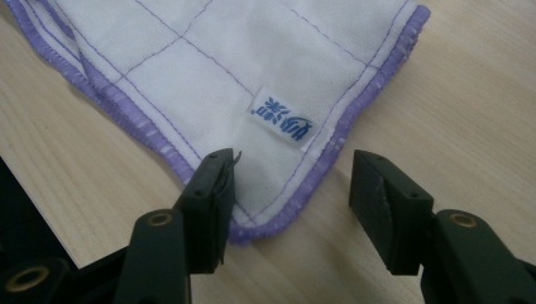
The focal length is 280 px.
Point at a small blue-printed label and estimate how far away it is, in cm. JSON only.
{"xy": [272, 112], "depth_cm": 10.3}
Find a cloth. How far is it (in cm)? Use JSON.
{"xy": [250, 76], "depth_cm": 11.9}
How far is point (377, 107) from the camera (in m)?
0.125
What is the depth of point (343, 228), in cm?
10.6
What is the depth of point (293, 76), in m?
0.112
